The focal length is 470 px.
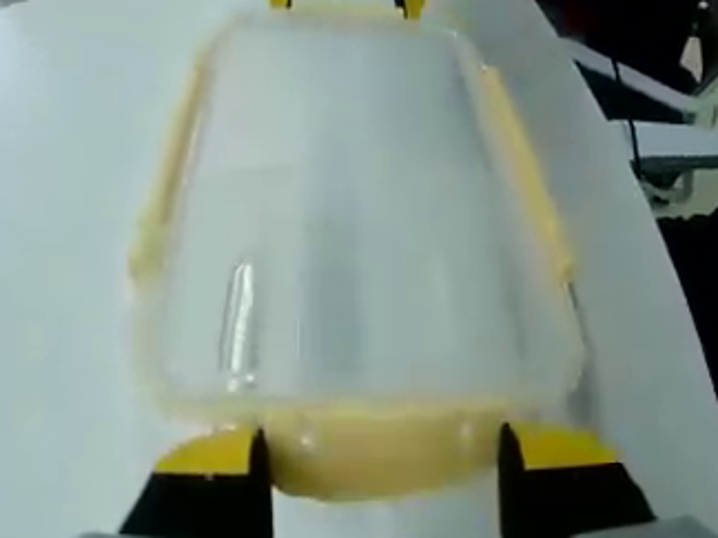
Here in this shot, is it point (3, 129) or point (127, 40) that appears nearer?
point (3, 129)

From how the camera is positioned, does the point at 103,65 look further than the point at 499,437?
Yes

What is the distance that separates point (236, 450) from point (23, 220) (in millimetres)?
320

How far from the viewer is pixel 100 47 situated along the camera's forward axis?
0.425 metres

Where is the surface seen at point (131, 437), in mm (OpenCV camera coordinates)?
(-120, 93, 217)

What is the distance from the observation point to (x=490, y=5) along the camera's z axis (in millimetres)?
410

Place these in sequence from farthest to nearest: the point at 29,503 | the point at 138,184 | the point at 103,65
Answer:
the point at 103,65 > the point at 138,184 > the point at 29,503

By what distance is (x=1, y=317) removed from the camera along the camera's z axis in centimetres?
25.5

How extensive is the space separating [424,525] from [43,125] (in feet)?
1.479

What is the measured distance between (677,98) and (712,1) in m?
0.455

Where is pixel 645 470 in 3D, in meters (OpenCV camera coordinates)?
(0.142, 0.108, 0.188)

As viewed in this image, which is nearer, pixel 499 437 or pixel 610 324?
pixel 499 437

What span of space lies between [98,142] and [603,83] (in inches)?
27.14

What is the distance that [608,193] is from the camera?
27.7 cm

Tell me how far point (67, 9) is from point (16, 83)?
0.183 metres

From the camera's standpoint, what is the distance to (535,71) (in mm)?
347

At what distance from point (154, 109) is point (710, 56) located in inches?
34.51

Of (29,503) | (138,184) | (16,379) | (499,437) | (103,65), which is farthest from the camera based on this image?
(103,65)

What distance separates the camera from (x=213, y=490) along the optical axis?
8.5 cm

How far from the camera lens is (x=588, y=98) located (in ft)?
1.076

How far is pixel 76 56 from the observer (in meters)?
0.422

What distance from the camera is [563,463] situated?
8.8 centimetres

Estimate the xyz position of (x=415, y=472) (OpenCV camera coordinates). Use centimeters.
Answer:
(1.3, 5.1, 10.8)
